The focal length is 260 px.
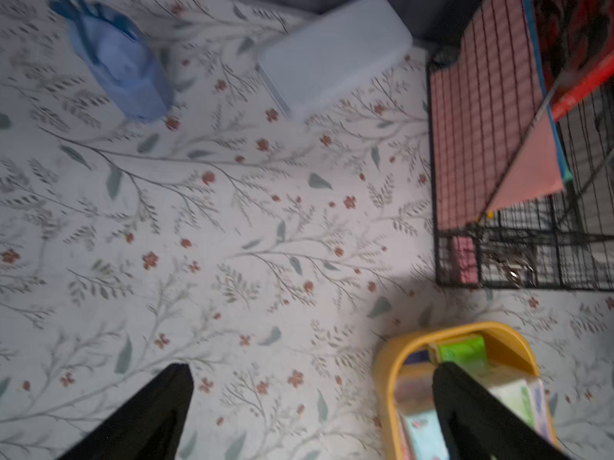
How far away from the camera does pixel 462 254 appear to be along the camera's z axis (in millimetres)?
304

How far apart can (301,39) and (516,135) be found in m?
0.26

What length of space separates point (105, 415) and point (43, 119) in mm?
298

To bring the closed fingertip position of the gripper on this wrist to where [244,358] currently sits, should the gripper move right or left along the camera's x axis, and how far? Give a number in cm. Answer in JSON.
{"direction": "left", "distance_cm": 6.7}

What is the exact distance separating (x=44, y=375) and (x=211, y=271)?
17.3cm

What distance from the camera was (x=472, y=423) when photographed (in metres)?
0.07

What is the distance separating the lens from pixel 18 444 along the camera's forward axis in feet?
0.77

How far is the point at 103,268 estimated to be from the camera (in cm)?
26.8

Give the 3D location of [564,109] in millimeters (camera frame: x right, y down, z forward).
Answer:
(206, -90, 205)

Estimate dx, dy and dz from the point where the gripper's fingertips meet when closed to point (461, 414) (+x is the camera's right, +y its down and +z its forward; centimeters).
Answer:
(4.6, 0.2, -1.7)

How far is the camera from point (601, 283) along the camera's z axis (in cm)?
36.4

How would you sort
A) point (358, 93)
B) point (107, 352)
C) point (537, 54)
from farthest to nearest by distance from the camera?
point (358, 93) > point (107, 352) > point (537, 54)

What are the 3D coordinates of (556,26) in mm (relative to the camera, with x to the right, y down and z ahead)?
(203, -155, 209)

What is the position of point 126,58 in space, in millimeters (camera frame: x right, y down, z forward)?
(-158, -141, 227)

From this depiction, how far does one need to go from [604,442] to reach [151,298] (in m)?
0.58

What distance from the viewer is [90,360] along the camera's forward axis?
0.832 feet

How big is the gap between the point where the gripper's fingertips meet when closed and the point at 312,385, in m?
0.22

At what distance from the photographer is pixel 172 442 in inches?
3.34

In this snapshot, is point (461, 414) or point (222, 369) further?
point (222, 369)

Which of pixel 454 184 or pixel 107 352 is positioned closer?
pixel 107 352

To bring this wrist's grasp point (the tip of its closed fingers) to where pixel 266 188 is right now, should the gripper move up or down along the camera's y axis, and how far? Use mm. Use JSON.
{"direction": "up", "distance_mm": 98}

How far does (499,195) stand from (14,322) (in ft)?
1.57

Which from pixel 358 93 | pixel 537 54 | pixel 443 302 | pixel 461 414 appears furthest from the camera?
pixel 358 93

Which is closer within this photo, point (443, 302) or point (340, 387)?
point (340, 387)

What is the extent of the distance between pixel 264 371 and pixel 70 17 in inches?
13.38

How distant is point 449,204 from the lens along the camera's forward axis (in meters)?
0.31

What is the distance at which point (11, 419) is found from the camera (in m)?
0.24
